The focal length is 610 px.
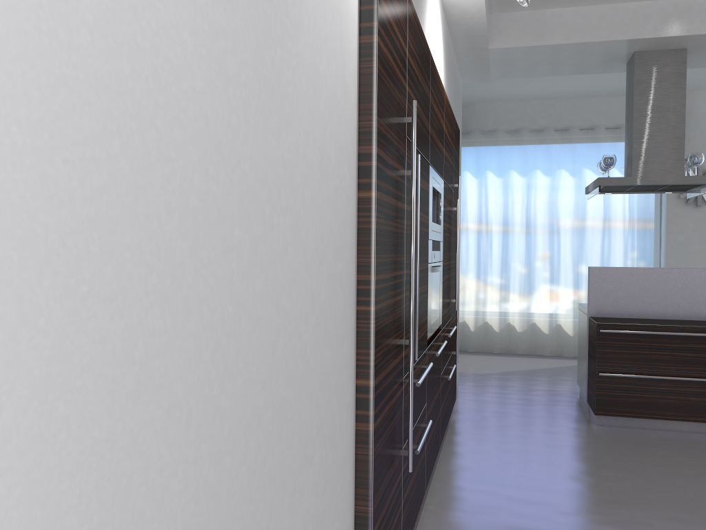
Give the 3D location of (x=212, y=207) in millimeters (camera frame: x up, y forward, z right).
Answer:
(93, 993, -229)

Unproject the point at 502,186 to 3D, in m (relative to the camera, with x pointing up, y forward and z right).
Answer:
(1.08, 8.44, 2.06)

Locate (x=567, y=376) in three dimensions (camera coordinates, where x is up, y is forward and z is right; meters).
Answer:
(-1.28, 7.04, 2.47)

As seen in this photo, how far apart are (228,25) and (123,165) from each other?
0.41m

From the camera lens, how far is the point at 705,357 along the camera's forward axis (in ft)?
15.8

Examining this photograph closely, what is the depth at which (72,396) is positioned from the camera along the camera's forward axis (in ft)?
2.22

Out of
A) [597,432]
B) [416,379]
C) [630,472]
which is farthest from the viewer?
[597,432]

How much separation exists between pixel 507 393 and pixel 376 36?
4927 mm

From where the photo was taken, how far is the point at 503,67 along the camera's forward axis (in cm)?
588

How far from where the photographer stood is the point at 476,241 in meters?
8.53

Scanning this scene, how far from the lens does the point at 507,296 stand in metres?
8.51

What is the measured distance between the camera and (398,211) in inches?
92.9

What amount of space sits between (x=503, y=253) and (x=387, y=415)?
21.6 ft

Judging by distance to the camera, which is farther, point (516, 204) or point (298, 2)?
point (516, 204)

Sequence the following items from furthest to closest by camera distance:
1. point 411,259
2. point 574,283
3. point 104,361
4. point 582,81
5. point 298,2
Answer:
1. point 574,283
2. point 582,81
3. point 411,259
4. point 298,2
5. point 104,361

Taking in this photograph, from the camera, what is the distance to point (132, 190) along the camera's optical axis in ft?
2.56

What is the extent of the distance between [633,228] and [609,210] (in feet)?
1.27

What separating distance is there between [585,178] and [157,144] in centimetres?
821

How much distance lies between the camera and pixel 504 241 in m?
8.47

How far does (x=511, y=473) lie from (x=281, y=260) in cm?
319

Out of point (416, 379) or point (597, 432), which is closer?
point (416, 379)

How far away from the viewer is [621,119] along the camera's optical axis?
8155 millimetres

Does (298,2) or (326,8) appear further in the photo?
(326,8)
